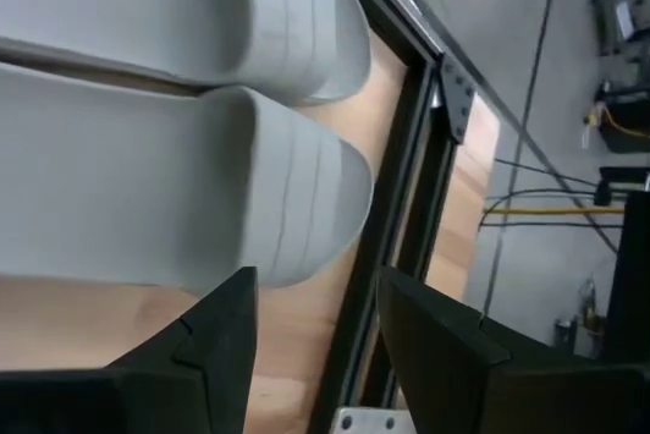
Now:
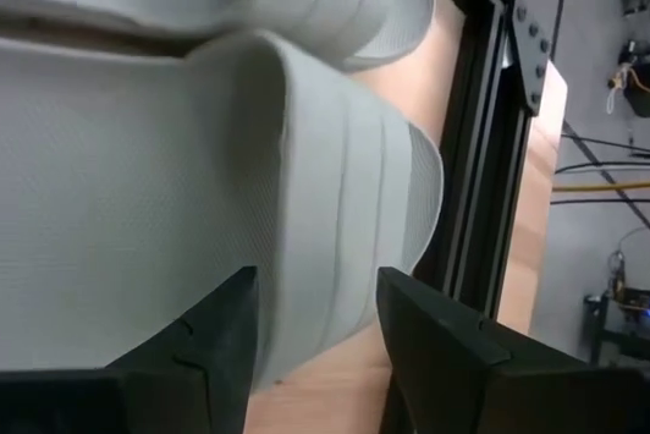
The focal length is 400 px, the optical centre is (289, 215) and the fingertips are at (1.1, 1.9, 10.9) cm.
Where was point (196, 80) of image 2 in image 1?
[203, 114]
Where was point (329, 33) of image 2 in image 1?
[288, 85]
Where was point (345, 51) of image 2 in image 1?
[300, 96]
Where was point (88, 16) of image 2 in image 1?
[148, 71]
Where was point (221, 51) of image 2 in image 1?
[219, 97]
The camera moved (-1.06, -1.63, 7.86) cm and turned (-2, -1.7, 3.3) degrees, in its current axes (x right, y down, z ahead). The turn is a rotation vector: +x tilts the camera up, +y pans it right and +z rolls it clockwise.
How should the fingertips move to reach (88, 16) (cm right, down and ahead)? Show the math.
In image 1: (148, 71)
Lens distortion: small
Corrected for the turn = (148, 71) rotated by (2, 1.7, -3.3) degrees = (151, 65)
Parallax in x = 151 − 88 = 63 px
Pixels from centre = 151 − 289 = -138 px
Depth = (focal length × move right − pixels from centre × move ahead) ÷ parallax = (400 × (-1.06) − (-138) × 7.86) ÷ 63 = (-424 − (-1084.68)) ÷ 63 = 660.68 ÷ 63 = 10.5 cm
Right of the camera = (x − centre x) × depth ÷ focal length = (88 − 289) × 10.5 ÷ 400 = -5.3 cm
Down from the camera = (y − centre y) × depth ÷ focal length = (16 − 215) × 10.5 ÷ 400 = -5.2 cm
From the fingertips = (right, down, depth) − fingertips = (-5.3, -5.2, 10.5) − (1.1, 1.9, 10.9) = (-6.4, -7.1, -0.4) cm
Between the fingers? no
